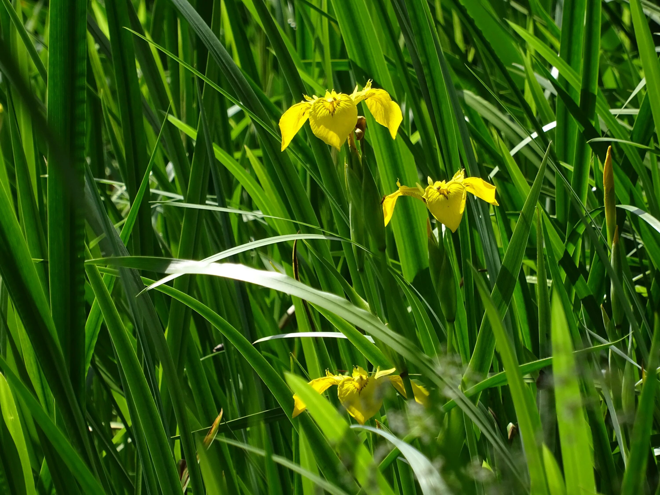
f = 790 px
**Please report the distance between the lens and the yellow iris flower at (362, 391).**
Around 525 mm.

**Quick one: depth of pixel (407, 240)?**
693 mm.

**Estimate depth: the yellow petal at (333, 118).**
Estimated at 528 mm.

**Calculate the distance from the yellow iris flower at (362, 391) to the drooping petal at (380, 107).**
203 mm

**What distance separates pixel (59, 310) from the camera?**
Maybe 530 mm.

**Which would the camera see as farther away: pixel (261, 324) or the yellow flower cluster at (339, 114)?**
Farther: pixel (261, 324)

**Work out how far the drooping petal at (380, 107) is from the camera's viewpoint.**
Its depth is about 569 mm.

